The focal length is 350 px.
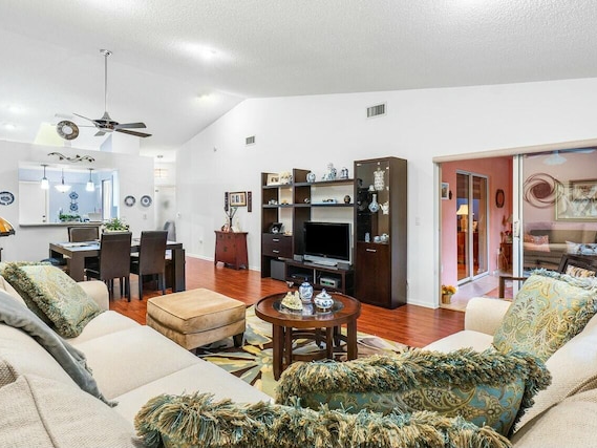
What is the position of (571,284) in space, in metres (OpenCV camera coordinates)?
(1.35, 0.30, 1.72)

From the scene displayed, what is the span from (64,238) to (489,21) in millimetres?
8128

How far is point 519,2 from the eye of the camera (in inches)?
89.8

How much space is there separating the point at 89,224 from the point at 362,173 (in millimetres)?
6010

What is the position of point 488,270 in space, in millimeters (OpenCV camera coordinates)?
(3682, 896, 6763)

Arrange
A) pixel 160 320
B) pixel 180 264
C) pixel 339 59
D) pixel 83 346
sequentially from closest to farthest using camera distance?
pixel 83 346 → pixel 160 320 → pixel 339 59 → pixel 180 264

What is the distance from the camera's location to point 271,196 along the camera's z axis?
21.6 ft

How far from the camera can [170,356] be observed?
1.90 metres

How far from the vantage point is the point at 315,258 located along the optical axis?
18.3 ft

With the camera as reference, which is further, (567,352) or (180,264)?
(180,264)

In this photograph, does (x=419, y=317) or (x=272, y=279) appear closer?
(x=419, y=317)

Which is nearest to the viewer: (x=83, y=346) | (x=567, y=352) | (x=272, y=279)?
(x=567, y=352)

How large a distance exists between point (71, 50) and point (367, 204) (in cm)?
471

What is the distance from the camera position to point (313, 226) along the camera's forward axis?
18.1 feet

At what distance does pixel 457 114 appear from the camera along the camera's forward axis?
4265mm

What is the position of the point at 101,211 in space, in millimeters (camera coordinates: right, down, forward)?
(-5563, -354, 9819)

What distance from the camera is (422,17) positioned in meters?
2.63

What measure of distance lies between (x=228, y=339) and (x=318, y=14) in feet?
9.66

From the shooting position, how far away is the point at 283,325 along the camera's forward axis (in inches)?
98.3

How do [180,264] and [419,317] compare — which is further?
[180,264]

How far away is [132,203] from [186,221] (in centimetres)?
158

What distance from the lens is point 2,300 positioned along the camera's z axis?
1.23 metres

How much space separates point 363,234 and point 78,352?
3858 millimetres
